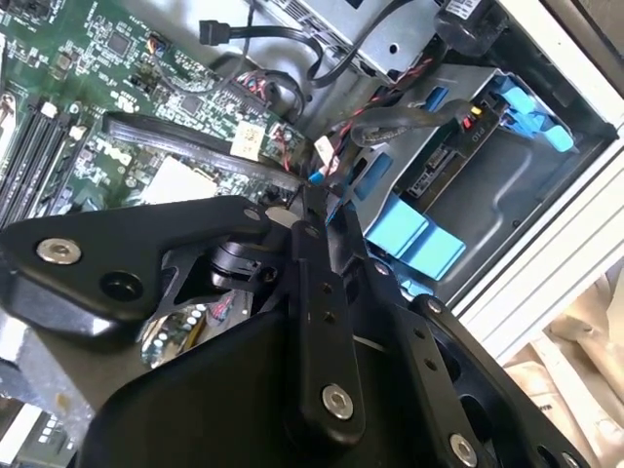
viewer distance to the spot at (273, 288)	110 mm.
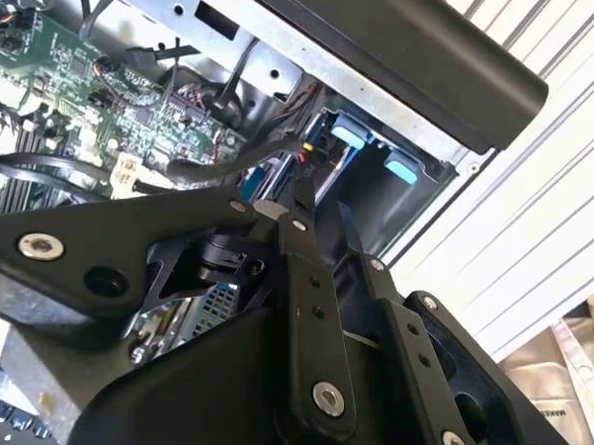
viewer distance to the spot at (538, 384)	581 mm.
